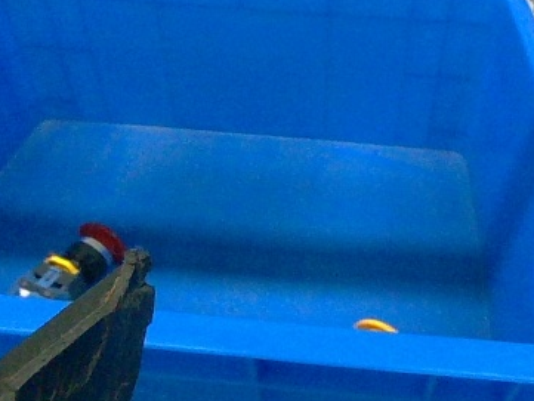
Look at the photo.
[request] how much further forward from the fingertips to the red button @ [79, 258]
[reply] about 22.8 centimeters
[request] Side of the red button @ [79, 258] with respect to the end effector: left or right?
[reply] left
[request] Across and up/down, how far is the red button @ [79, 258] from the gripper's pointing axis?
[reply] left 18.6 centimeters / down 18.8 centimeters
